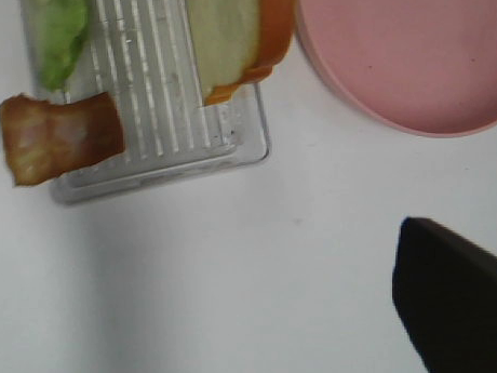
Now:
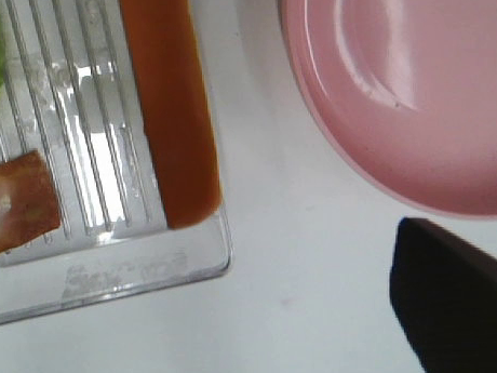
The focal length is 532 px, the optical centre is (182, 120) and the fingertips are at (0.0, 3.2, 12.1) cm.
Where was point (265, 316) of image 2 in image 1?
[283, 232]
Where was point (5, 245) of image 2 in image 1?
[81, 164]
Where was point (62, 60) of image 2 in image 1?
[134, 25]
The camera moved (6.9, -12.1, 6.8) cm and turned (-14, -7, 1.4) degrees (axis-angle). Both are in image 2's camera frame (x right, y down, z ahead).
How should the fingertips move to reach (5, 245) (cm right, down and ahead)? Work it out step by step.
Same point in image 1: (81, 164)
Lens distortion: small
Corrected for the turn = (81, 164) rotated by (14, 7, -1.4) degrees = (146, 35)
Parallax in y = 35 - 245 = -210 px
Pixels from centre = 35 - 120 = -85 px
Depth = (focal length * move down - pixels from centre * move ahead) / parallax = (532 * (-12.1) - (-85) * 6.8) / (-210) = (-6437.2 - (-578)) / (-210) = -5859.2 / (-210) = 27.9 cm
Right of the camera = (x - centre x) * depth / focal length = (5 - 182) * 27.9 / 532 = -9.3 cm
Down from the camera = (y - centre y) * depth / focal length = (245 - 120) * 27.9 / 532 = 6.6 cm
From the fingertips = (right, down, depth) - fingertips = (-9.3, 6.6, 27.9) - (0.0, 3.2, 12.1) = (-9.3, 3.4, 15.8) cm
Between the fingers? no
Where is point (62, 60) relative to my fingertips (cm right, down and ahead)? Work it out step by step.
Same point in image 1: (134, 25)
Lens distortion: small
Corrected for the turn = (134, 25) rotated by (14, 7, -1.4) degrees = (194, -117)
Parallax in y = -117 - 60 = -177 px
Pixels from centre = -117 - 120 = -237 px
Depth = (focal length * move down - pixels from centre * move ahead) / parallax = (532 * (-12.1) - (-237) * 6.8) / (-177) = (-6437.2 - (-1611.6)) / (-177) = -4825.6 / (-177) = 27.3 cm
Right of the camera = (x - centre x) * depth / focal length = (62 - 182) * 27.3 / 532 = -6.2 cm
Down from the camera = (y - centre y) * depth / focal length = (60 - 120) * 27.3 / 532 = -3.1 cm
From the fingertips = (right, down, depth) - fingertips = (-6.2, -3.1, 27.3) - (0.0, 3.2, 12.1) = (-6.2, -6.3, 15.2) cm
Between the fingers? no
